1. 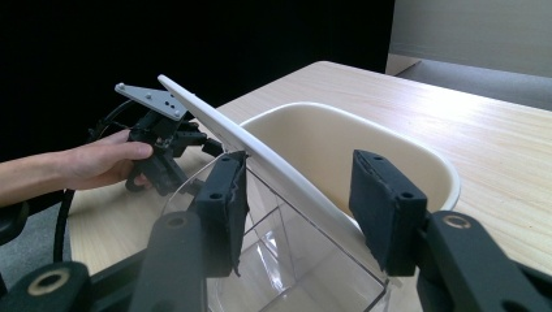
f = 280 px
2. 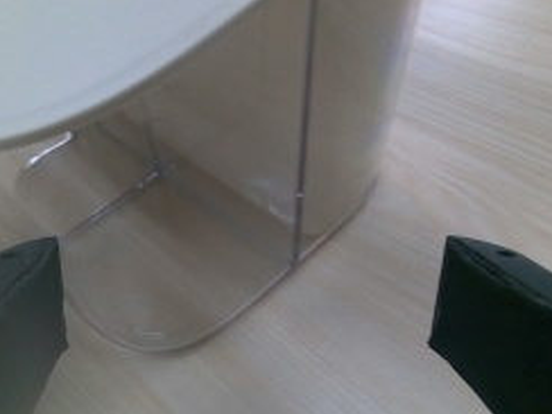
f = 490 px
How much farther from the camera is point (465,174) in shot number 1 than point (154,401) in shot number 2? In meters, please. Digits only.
0.167

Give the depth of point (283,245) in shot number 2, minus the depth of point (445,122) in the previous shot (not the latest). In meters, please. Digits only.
-0.209

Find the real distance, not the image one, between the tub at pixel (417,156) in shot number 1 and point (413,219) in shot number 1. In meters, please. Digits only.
0.118

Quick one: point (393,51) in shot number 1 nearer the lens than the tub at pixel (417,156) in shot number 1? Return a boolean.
False

